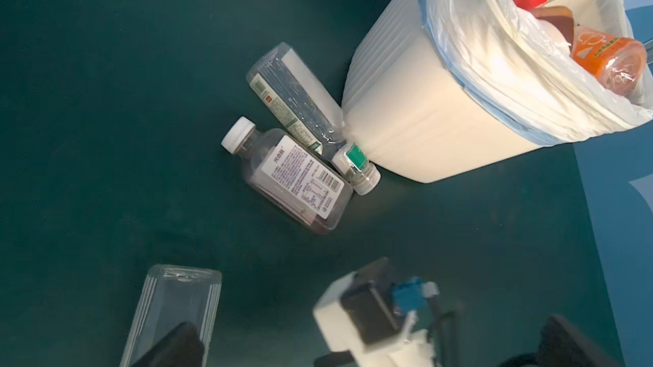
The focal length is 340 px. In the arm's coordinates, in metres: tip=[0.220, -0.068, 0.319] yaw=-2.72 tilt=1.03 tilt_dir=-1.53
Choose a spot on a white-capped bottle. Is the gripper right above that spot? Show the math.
White-capped bottle: pixel (285, 171)
Spot straight below the gripper: (196, 322)
Gap right in the picture ~ 0.058 m
Gap up in the picture ~ 0.139 m
Picture right, in the arm's axes = (cos(yaw), sin(yaw)) = (cos(-2.72), sin(-2.72)) = (-0.912, -0.409)
Picture up, in the arm's axes = (-sin(yaw), cos(yaw)) = (0.409, -0.912)
Move = gap right * picture right + gap up * picture up = 0.058 * (-0.912, -0.409) + 0.139 * (0.409, -0.912) = (0.004, -0.150) m
New position = tip + move = (0.220, -0.068) + (0.004, -0.150) = (0.224, -0.218) m
Length of the move = sqrt(0.004**2 + (-0.150)**2) = 0.150 m
Lined up (within 0.02 m)? 0.150 >= 0.02, so no
